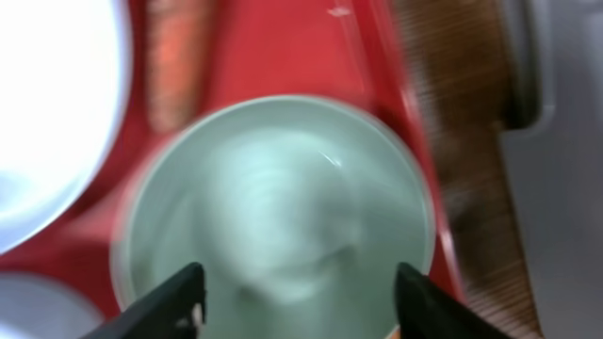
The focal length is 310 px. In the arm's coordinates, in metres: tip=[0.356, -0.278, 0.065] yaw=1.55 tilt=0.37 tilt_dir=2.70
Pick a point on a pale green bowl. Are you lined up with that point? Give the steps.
Pale green bowl: pixel (282, 207)
Spot straight below the gripper: (280, 222)
Gap right in the image ≈ 0.001 m
Gap up in the image ≈ 0.008 m
Image right, in the arm's axes = (cos(yaw), sin(yaw)) = (cos(1.55), sin(1.55)) = (0.021, 1.000)
Image up, in the arm's axes = (-sin(yaw), cos(yaw)) = (-1.000, 0.021)
Move = gap right · image right + gap up · image up = 0.001 · (0.021, 1.000) + 0.008 · (-1.000, 0.021) = (-0.008, 0.001) m
Goal = tip + move = (0.356, -0.278) + (-0.008, 0.001) = (0.348, -0.277) m
Distance to move = √((-0.008)² + 0.001²) = 0.008 m
Lined up (within 0.02 m)? 0.008 < 0.02, so yes
